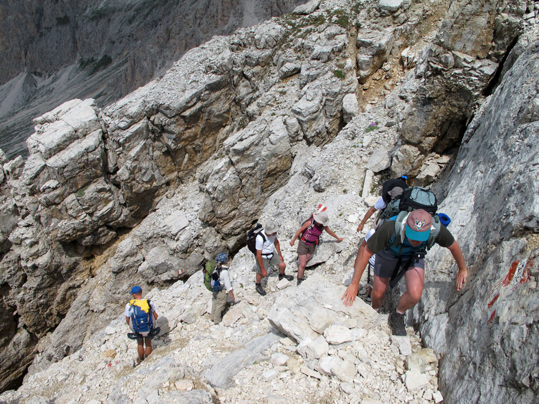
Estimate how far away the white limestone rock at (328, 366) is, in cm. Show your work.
Edges: (334, 355), (324, 374)
Physical size ≈ 31.0 cm
Apparent size = √((334 - 324)² + (374 - 355)²) = 21 px
Focal length ≈ 290 px
Distance from the camera = focal length × physical size / apparent size = 290 × 31.0 / 21 = 428.1 cm
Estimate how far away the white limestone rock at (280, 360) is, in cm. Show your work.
Edges: (270, 358), (289, 358)
Physical size ≈ 28.5 cm
Apparent size = 289 - 270 = 19 px
Distance from the camera = focal length × physical size / apparent size = 290 × 28.5 / 19 = 435.0 cm
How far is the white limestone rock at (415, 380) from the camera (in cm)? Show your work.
Edges: (405, 382), (428, 382)
Physical size ≈ 30.2 cm
Apparent size = 428 - 405 = 23 px
Distance from the camera = focal length × physical size / apparent size = 290 × 30.2 / 23 = 380.8 cm
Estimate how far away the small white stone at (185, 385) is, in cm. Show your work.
Edges: (174, 384), (194, 384)
Physical size ≈ 33.1 cm
Apparent size = 194 - 174 = 20 px
Distance from the camera = focal length × physical size / apparent size = 290 × 33.1 / 20 = 479.9 cm
